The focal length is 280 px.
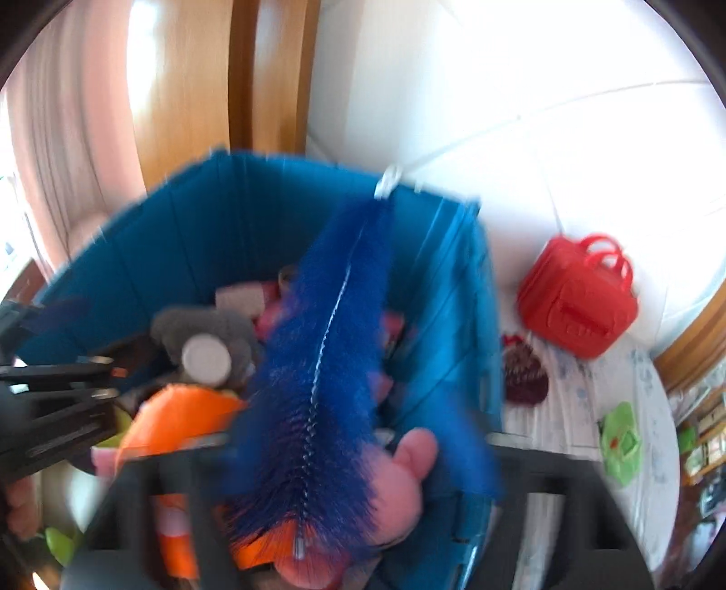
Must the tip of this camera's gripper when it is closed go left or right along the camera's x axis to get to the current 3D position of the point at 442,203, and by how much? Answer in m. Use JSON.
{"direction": "right", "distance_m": 0.110}

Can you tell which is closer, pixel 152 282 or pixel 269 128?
pixel 152 282

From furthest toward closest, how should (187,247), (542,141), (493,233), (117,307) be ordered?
(493,233) > (542,141) > (187,247) > (117,307)

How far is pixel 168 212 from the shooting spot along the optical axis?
0.28m

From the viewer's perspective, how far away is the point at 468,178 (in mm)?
510

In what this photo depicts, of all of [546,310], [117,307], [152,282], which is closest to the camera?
[117,307]

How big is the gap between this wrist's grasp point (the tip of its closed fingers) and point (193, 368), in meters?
0.18

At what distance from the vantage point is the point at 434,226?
361 mm

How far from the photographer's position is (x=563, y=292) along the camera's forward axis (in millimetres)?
464

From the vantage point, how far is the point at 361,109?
1.484 ft

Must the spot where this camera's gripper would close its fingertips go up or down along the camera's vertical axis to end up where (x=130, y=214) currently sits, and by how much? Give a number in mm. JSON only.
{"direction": "up", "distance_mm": 143}

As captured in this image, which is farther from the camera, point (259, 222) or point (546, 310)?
point (546, 310)

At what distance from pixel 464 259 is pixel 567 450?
48.5cm

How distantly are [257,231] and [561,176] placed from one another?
624 mm

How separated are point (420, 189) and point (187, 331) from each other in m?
0.34

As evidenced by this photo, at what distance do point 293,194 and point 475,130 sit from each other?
1.230 feet

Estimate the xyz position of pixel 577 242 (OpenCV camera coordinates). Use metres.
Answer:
(0.490, -0.148, 0.468)

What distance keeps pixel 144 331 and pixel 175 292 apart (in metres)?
0.07

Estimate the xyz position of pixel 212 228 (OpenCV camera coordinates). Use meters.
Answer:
(-0.220, -0.123, 0.373)

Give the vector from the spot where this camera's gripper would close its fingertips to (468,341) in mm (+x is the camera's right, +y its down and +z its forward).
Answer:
(81, -12, 64)

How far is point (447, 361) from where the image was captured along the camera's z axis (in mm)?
222

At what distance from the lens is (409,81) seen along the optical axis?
15.28 inches

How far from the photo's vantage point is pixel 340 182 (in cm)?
35.4

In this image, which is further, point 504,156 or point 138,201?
point 504,156

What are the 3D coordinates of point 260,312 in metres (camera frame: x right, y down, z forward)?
(-0.147, 0.004, 0.408)

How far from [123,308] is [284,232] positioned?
0.902 ft

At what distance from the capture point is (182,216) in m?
0.31
